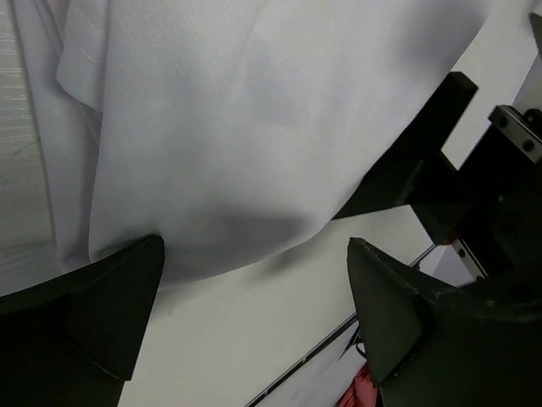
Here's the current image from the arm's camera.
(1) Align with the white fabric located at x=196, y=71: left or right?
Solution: Left
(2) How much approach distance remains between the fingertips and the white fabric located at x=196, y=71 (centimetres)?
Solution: 2.5 centimetres
